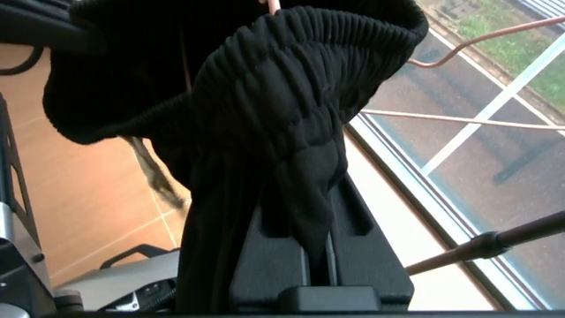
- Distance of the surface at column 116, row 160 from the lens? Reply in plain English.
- Approximately 129.3 centimeters.
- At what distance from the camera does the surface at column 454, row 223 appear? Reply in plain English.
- That's 111.9 centimeters.
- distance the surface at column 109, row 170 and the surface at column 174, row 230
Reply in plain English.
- 41.7 centimeters or so.
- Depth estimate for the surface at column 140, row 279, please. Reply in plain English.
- Maybe 87.3 centimeters.
